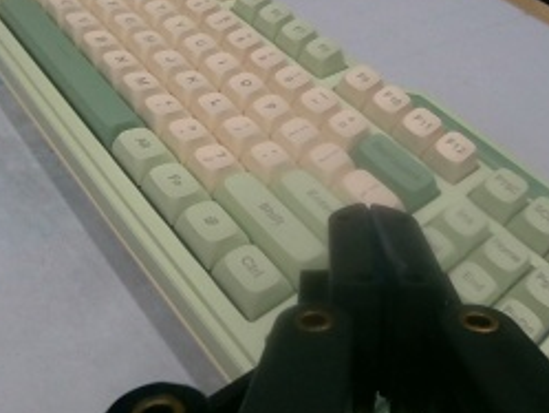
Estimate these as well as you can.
- Looking at the picture, what's the actual width of the Ctrl key at x=254, y=283?
a: 2 inches
b: 1 inch
- b: 1 inch
- How far off is the Ctrl key at x=254, y=283 from whoever took this picture?
a: 9 inches
b: 6 inches
c: 4 inches
d: 13 inches
- b: 6 inches
